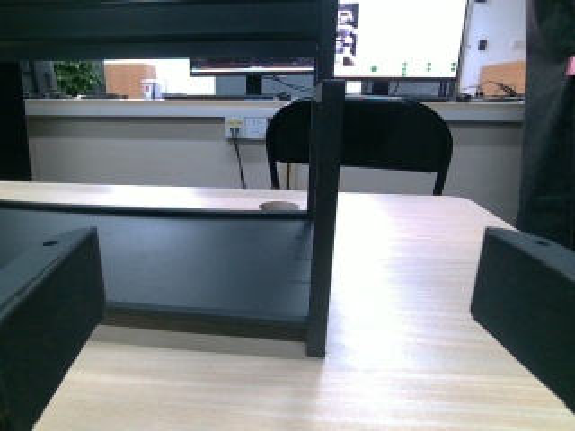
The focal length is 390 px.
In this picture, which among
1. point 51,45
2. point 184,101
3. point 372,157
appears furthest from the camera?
point 184,101

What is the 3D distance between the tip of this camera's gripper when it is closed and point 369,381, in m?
0.115

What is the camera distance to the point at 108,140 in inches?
63.21

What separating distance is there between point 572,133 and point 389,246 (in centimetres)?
113.2

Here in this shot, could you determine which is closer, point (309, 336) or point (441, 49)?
point (309, 336)

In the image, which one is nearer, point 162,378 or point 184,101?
point 162,378

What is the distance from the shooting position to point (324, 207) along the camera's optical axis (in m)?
0.172

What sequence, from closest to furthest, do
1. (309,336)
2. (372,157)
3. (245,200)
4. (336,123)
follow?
(336,123)
(309,336)
(245,200)
(372,157)

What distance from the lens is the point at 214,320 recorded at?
0.687 ft

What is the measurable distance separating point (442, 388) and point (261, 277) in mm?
123

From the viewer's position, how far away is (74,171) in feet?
5.390

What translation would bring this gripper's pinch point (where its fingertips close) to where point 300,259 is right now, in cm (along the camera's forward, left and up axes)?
(18.0, -1.1, -2.6)

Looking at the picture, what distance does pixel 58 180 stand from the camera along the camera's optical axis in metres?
1.660

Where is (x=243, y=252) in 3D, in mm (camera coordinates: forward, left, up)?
(305, 35, -29)

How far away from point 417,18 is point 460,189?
748 millimetres

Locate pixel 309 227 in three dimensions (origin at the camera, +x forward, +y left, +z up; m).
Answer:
(0.363, -0.019, -0.011)

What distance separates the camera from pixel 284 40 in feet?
1.059

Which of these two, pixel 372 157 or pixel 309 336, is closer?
pixel 309 336

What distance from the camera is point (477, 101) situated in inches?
61.12

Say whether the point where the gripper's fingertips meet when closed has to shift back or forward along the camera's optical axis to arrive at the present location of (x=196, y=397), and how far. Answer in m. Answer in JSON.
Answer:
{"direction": "forward", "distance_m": 0.060}

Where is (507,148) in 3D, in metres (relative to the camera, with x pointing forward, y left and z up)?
(1.512, -0.804, 0.248)

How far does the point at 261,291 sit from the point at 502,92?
1929mm

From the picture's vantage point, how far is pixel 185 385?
18.0cm

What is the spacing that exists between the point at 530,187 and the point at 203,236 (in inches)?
49.66

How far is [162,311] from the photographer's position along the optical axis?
0.681ft

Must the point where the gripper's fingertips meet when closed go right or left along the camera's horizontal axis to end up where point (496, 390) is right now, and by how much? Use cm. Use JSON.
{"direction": "right", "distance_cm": 9.9}

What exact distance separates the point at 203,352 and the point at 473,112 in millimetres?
1528
